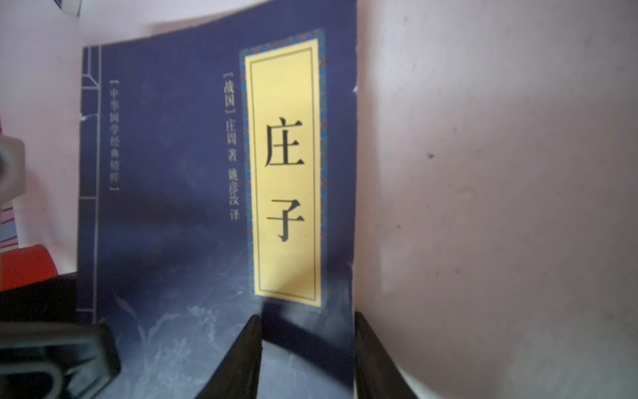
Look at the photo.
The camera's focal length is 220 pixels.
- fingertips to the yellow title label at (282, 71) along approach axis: 3.7 cm
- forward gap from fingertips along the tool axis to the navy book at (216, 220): 2.8 cm
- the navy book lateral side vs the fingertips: left
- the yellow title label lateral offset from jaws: left by 1.2 cm
